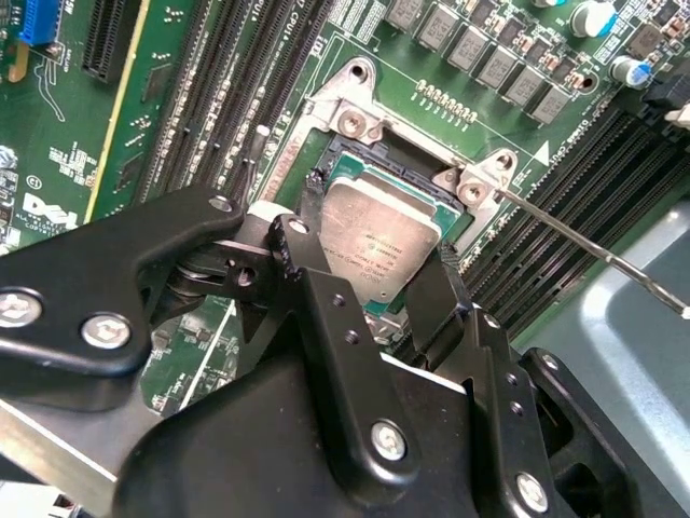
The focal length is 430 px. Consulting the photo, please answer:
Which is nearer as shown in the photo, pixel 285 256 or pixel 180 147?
pixel 285 256

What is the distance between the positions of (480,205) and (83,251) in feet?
0.384

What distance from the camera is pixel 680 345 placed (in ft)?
0.437

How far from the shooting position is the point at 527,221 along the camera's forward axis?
0.152 m

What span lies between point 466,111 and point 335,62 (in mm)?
43

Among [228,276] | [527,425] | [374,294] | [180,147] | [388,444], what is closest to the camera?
[388,444]

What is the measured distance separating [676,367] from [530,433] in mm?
84

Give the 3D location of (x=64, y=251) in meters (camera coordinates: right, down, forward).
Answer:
(-0.046, -0.001, 0.070)

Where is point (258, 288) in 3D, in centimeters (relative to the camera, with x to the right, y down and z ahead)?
(-2.2, 0.8, 10.9)

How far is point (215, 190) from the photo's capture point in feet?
0.360

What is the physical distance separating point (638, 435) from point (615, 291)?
0.055m

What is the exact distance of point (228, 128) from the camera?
0.136 metres

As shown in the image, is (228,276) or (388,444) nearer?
(388,444)

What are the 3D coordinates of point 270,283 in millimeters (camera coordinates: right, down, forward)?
(-19, 7, 109)

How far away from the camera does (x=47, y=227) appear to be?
0.160 metres

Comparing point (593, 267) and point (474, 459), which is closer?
point (474, 459)

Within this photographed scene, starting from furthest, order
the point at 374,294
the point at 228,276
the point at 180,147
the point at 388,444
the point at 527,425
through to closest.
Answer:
the point at 374,294
the point at 180,147
the point at 228,276
the point at 527,425
the point at 388,444

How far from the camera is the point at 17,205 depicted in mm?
155

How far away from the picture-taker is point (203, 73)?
0.128m

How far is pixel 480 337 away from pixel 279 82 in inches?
3.69

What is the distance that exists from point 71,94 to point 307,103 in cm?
7.6

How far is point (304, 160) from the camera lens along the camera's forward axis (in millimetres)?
142

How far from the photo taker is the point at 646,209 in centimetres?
14.8
